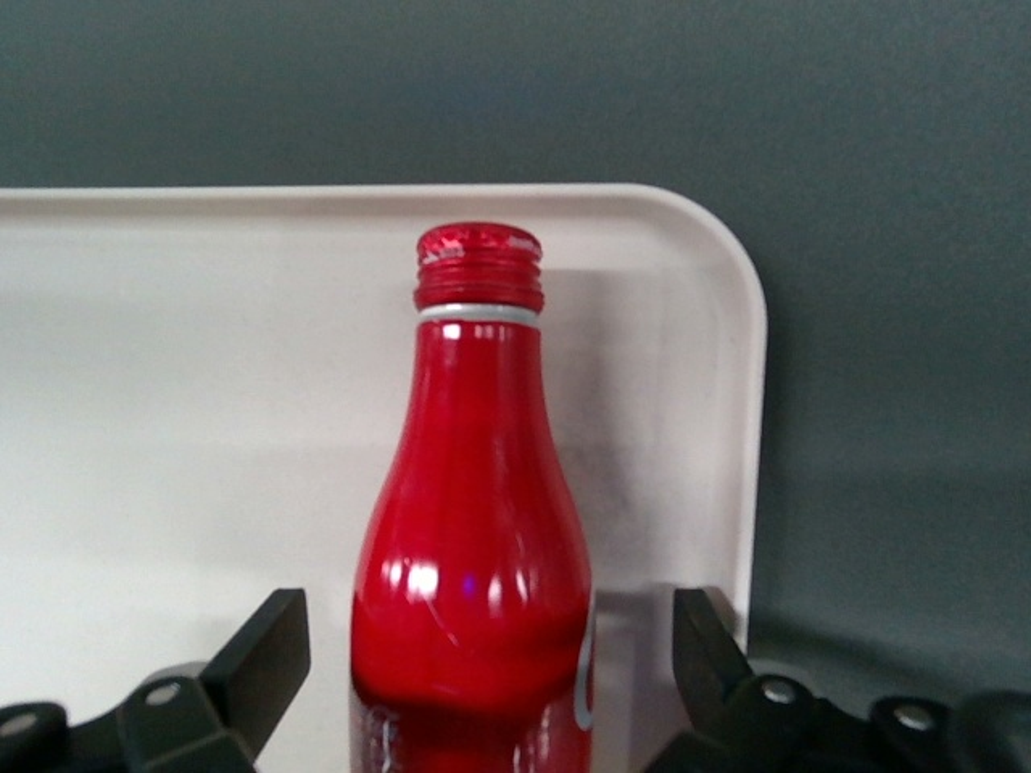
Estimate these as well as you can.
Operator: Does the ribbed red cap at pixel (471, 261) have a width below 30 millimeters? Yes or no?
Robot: yes
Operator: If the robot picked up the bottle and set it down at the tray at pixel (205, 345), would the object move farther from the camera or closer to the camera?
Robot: farther
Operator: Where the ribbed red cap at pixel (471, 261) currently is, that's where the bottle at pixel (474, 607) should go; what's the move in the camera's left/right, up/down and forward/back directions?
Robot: 2 millimeters left; 70 millimeters up; 14 millimeters forward
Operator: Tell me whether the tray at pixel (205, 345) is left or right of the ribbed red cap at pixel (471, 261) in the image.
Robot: left
